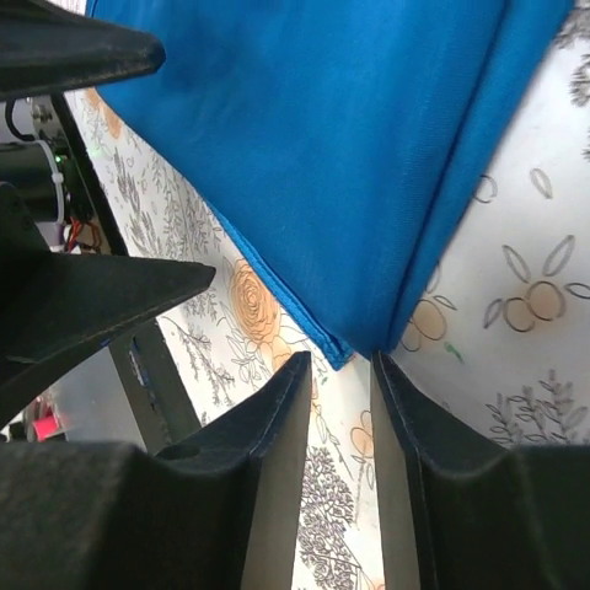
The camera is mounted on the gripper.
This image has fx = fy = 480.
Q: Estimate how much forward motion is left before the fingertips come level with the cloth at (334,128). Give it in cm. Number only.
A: 5.1
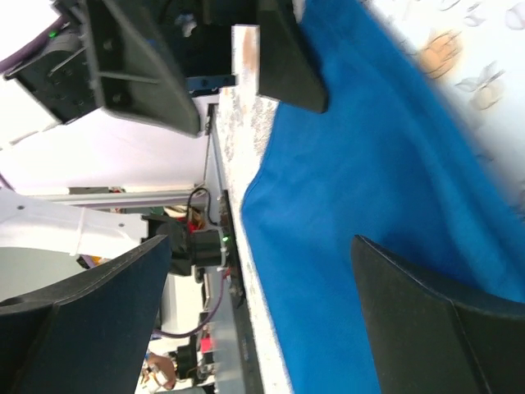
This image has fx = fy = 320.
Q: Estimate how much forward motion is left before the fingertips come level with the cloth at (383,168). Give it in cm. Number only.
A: 3.3
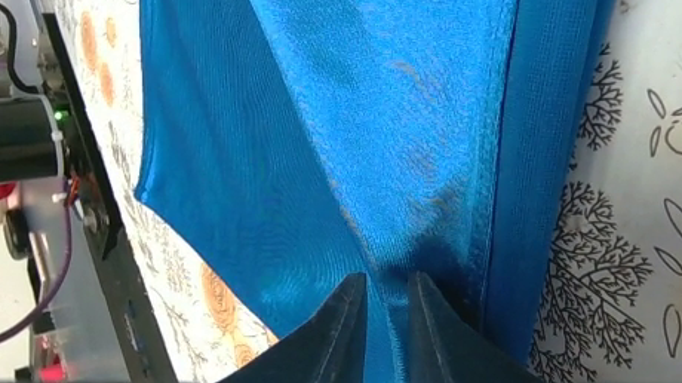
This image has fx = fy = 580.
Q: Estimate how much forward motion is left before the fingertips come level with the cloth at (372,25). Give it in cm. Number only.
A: 4.8
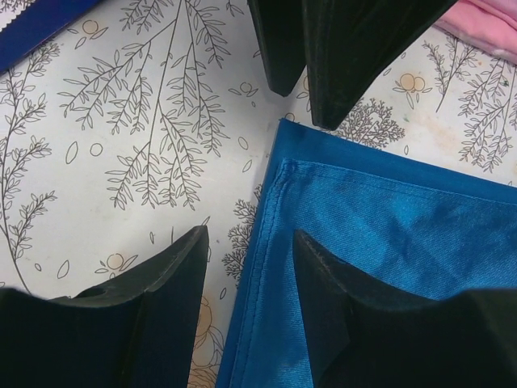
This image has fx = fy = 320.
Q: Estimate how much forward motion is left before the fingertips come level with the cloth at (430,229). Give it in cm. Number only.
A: 1.8
